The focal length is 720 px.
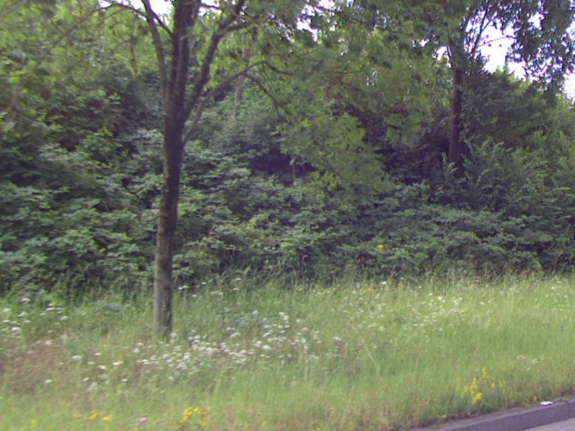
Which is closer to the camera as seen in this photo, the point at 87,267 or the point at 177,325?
the point at 177,325

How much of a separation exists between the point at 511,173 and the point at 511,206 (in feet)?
3.86

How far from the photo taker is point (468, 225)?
1738cm

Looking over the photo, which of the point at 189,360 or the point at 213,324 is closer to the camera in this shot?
the point at 189,360

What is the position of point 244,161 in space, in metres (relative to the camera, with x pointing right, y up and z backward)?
(-0.95, 1.18, -16.46)

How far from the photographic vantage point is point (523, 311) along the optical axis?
11.9 metres

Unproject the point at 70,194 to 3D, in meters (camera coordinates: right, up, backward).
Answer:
(-3.64, 0.32, -12.54)

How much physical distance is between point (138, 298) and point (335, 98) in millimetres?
4015

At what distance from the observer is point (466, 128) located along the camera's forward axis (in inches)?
811

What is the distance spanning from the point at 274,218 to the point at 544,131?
552 inches

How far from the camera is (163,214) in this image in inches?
508

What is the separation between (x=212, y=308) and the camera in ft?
35.3

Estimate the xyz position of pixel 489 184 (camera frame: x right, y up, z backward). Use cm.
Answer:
(557, 82, -1937)

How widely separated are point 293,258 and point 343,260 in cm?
156

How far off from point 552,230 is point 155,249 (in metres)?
11.3

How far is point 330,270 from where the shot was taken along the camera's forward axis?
14.1 metres

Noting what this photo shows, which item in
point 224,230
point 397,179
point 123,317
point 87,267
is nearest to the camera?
point 123,317

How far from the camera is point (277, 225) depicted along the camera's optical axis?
581 inches

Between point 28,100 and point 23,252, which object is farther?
point 28,100

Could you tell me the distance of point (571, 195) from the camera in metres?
18.7

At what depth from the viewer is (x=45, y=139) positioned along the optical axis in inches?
561

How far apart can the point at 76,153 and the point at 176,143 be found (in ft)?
7.51

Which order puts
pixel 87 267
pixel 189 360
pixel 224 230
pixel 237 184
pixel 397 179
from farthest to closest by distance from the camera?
pixel 397 179
pixel 237 184
pixel 224 230
pixel 87 267
pixel 189 360
